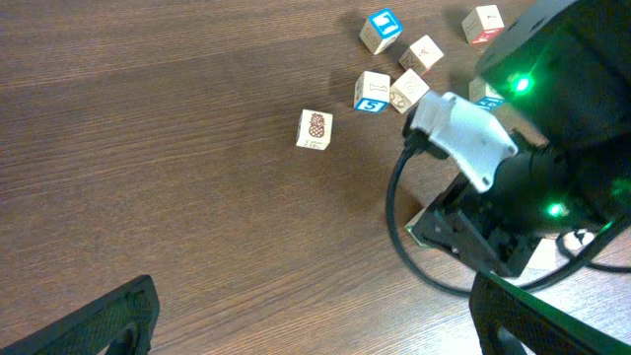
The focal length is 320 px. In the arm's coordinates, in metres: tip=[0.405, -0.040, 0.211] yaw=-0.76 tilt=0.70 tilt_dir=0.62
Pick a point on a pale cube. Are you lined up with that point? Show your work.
Pale cube: pixel (316, 121)
Where the gripper would land if lowered straight down: (277, 264)
Offset right in the picture ≈ 0.031 m
Offset up in the picture ≈ 0.136 m
Picture right, in the arm's axes = (cos(yaw), sin(yaw)) = (cos(-0.76), sin(-0.76)) = (0.725, -0.689)
Picture up, in the arm's axes = (-sin(yaw), cos(yaw)) = (0.689, 0.725)
Move = offset right · picture right + offset up · picture up = 0.031 · (0.725, -0.689) + 0.136 · (0.689, 0.725) = (0.116, 0.077) m
Target = tip + move = (0.405, -0.040) + (0.116, 0.077) = (0.521, 0.037) m
Length of the move = √(0.116² + 0.077²) = 0.139 m
Lined up (within 0.02 m)? 0.139 ≥ 0.02, so no
